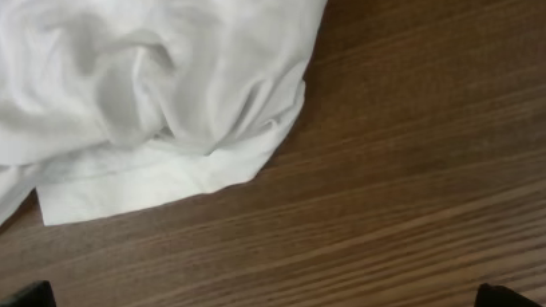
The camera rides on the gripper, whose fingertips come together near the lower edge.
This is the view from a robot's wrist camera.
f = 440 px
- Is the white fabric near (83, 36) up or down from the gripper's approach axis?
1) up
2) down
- 1
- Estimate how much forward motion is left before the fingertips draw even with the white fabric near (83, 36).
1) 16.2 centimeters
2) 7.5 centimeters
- 1
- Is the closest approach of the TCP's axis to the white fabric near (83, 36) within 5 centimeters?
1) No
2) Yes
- 1
